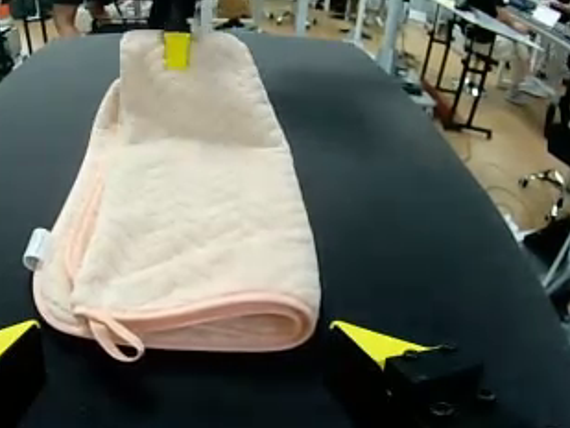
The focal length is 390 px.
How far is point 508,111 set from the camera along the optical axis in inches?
108.49

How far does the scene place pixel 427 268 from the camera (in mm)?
318

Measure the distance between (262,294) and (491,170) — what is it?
217.3cm

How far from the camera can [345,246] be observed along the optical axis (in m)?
0.325

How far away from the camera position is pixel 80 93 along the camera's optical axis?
18.55 inches

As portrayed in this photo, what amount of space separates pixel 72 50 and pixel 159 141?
0.439 m

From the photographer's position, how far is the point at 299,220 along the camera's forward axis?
0.952 ft

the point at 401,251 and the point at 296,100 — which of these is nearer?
the point at 401,251

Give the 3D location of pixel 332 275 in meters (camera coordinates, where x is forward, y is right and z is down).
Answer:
(0.297, 0.038, 0.047)

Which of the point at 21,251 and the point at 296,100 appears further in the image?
the point at 296,100

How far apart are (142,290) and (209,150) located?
16.1 centimetres

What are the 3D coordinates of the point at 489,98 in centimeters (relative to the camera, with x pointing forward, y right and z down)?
(289.2, 179.3, -88.8)

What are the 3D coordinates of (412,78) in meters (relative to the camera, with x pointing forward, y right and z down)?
(2.564, 0.946, -0.913)

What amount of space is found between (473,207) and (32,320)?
0.423 meters

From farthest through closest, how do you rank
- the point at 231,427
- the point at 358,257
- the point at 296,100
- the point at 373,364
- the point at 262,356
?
the point at 296,100
the point at 358,257
the point at 262,356
the point at 231,427
the point at 373,364

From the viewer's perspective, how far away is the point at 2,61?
1861 millimetres

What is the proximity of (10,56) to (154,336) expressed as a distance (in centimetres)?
262.3

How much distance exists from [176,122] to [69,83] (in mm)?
272

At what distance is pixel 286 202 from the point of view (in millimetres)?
304

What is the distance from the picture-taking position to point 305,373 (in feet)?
0.766

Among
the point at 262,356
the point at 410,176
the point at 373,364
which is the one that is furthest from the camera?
the point at 410,176

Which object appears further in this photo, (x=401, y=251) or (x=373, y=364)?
(x=401, y=251)

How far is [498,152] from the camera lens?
7.204ft
